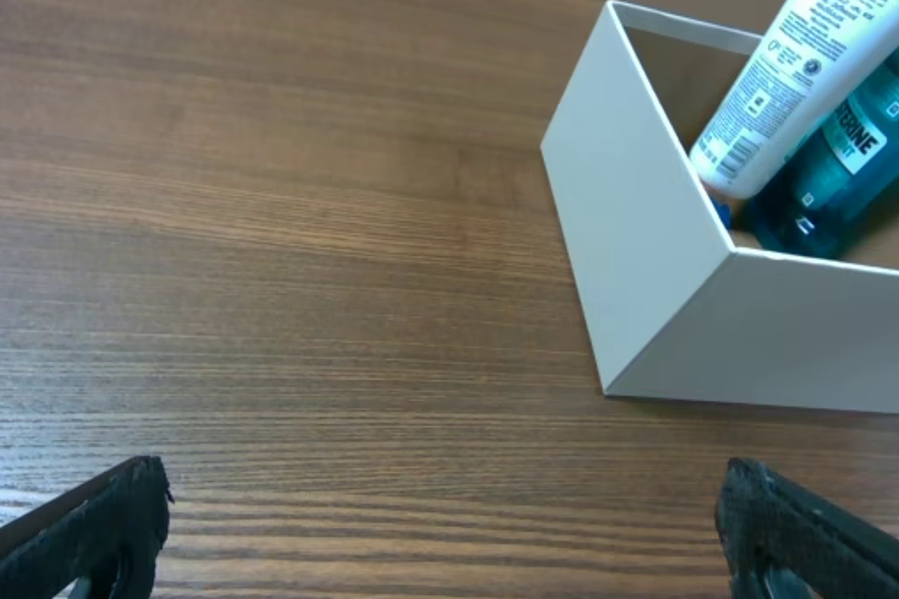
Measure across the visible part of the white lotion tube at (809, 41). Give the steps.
True size ≈ 5.4 cm
Opposite edges: (779, 12), (854, 85)
Size in pixels = √((854 − 779)² + (85 − 12)²) = 105 px
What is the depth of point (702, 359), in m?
0.246
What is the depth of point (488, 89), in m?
0.419
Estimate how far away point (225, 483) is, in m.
0.207
